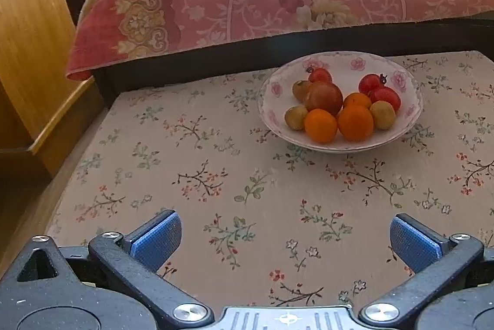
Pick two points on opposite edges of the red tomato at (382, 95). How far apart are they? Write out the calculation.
Actual size ≈ 3.4 cm
Opposite edges: (372, 91), (401, 103)
Apparent size = sqrt((401 - 372)^2 + (103 - 91)^2) = 31 px
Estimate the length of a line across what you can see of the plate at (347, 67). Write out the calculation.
Actual size ≈ 17.6 cm
Opposite edges: (258, 107), (421, 97)
Apparent size = sqrt((421 - 258)^2 + (107 - 97)^2) = 163 px
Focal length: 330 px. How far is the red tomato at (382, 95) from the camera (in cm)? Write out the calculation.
Depth = focal length * actual size / apparent size = 330 * 3.4 / 31 = 36.2 cm
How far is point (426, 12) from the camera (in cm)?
40.7
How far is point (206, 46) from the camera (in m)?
0.427
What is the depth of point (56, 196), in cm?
68.0
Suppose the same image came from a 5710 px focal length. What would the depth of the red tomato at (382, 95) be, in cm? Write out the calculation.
Depth = focal length * actual size / apparent size = 5710 * 3.4 / 31 = 626.3 cm
